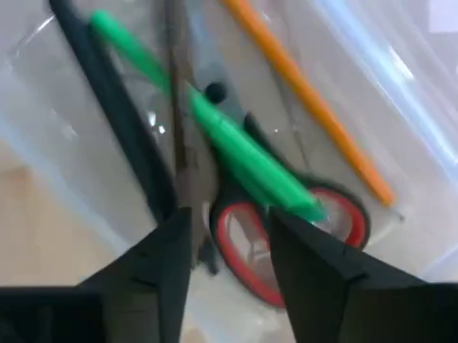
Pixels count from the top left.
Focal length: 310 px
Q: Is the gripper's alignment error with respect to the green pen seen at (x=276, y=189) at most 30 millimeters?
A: Yes
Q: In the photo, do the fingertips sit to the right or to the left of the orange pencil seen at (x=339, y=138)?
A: left
